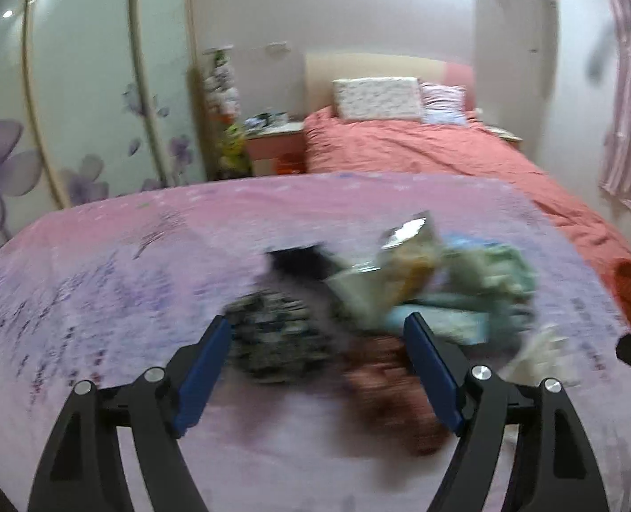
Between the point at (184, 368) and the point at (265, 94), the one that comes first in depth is the point at (184, 368).
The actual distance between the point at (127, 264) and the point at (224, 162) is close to two hundred three centimetres.
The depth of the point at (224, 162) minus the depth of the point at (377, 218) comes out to one hundred seventy-six centimetres.
